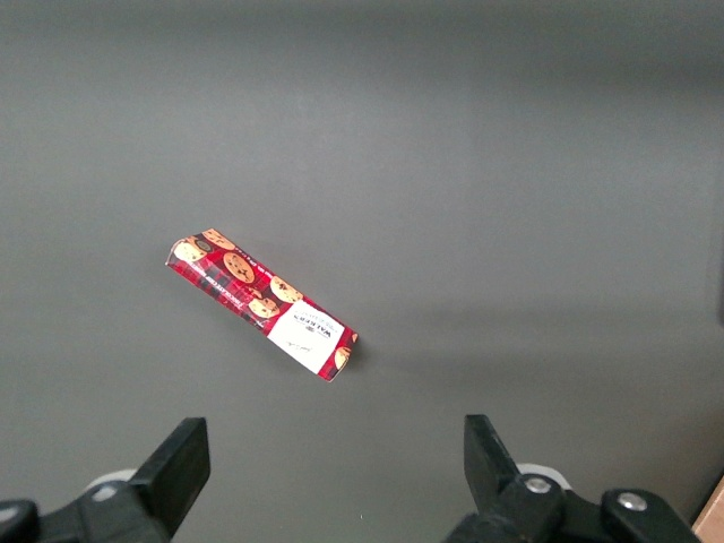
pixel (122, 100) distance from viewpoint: 52 centimeters.
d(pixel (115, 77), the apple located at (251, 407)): Not in the image.
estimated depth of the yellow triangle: No yellow triangle visible.
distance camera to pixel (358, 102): 52 centimeters.
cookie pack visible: 1.
